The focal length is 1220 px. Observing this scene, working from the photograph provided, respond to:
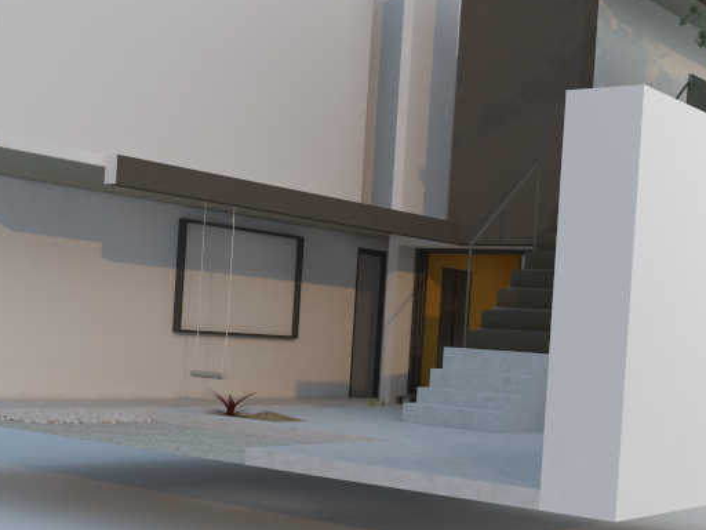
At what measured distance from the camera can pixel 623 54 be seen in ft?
48.2

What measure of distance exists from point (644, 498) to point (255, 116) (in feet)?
30.6

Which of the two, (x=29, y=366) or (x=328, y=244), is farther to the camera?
(x=328, y=244)

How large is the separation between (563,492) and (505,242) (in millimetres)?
7937

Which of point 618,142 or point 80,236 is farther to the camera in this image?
point 80,236

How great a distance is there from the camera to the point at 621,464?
6.42 m

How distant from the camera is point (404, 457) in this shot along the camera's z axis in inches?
320

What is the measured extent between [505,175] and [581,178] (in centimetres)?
778

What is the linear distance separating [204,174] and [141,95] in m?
2.35

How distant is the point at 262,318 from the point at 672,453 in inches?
343

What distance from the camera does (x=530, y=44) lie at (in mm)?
14389

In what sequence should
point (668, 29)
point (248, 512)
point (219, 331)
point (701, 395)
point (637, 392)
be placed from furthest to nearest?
point (668, 29) > point (219, 331) > point (248, 512) > point (701, 395) > point (637, 392)

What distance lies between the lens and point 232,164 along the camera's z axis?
1472cm

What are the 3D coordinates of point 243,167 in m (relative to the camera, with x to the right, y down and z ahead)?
(-1.29, -1.15, 14.85)

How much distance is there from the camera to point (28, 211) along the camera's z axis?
41.4 ft

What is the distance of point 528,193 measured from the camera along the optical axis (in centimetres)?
1422

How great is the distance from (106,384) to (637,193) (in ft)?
26.9

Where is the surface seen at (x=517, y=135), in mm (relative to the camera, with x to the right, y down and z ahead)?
(1945, -1519, 14392)

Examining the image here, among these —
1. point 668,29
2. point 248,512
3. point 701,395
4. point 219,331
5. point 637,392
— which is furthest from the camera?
point 668,29

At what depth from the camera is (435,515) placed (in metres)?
10.6

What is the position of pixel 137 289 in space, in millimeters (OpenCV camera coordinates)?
(-2345, 276, 13656)

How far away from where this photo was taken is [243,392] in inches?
586
